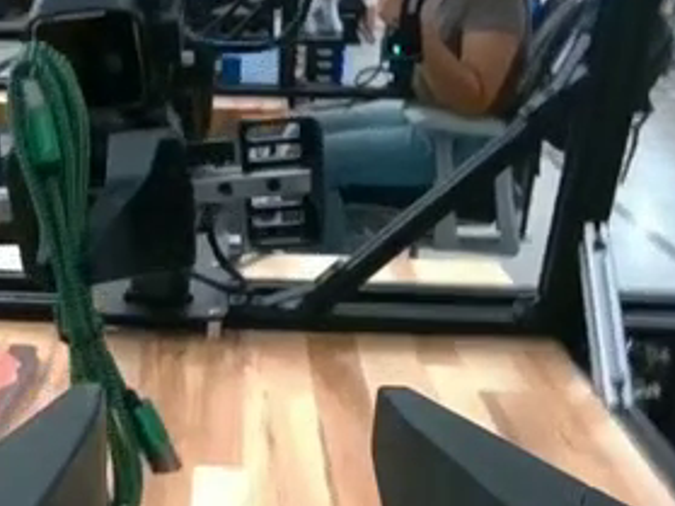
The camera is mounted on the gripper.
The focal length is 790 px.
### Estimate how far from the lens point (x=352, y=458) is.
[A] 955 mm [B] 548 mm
[B] 548 mm

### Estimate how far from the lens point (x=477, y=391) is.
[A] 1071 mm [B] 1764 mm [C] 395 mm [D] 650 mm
[D] 650 mm

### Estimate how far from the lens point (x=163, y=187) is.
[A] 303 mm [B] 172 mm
[A] 303 mm

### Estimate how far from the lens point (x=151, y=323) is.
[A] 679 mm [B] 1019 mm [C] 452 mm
[A] 679 mm

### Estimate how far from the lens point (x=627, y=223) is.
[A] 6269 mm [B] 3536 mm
[B] 3536 mm

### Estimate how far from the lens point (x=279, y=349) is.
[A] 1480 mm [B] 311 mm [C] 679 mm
[C] 679 mm

